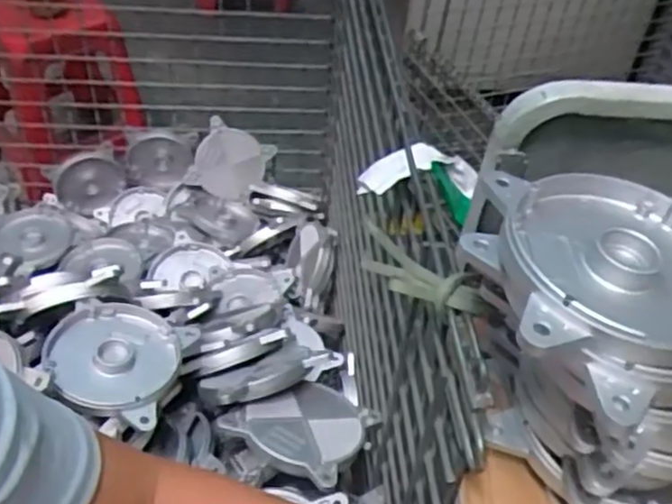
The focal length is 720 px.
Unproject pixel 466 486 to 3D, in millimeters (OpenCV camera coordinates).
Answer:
(93, 167, 515)

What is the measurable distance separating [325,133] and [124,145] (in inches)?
15.30

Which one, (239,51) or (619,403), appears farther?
(239,51)

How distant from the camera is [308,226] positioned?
4.133ft

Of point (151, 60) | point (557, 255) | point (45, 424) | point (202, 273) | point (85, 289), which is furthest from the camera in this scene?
point (151, 60)

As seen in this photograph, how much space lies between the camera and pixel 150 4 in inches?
47.25

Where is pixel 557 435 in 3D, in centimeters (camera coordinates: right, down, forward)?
(15.3, 12.6, 49.6)

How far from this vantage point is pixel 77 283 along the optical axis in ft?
2.66

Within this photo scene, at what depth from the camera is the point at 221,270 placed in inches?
45.26

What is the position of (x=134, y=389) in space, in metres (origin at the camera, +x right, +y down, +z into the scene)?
(-0.204, 0.139, 0.730)

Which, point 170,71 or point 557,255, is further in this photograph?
point 170,71

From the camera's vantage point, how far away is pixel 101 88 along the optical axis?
131.7 centimetres

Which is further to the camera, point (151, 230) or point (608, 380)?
point (151, 230)

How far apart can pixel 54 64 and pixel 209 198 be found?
36.5cm

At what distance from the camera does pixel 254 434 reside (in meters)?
0.77

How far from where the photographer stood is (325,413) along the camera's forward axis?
82.3 cm

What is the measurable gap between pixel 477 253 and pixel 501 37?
4.555 ft

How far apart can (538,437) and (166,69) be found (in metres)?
1.00

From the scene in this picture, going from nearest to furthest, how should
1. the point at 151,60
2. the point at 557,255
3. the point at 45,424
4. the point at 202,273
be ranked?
1. the point at 45,424
2. the point at 557,255
3. the point at 202,273
4. the point at 151,60

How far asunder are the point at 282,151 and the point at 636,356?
1.10 m

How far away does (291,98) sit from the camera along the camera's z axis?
133.1 cm

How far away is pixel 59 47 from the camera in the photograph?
1279 mm

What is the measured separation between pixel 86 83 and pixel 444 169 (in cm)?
87.8
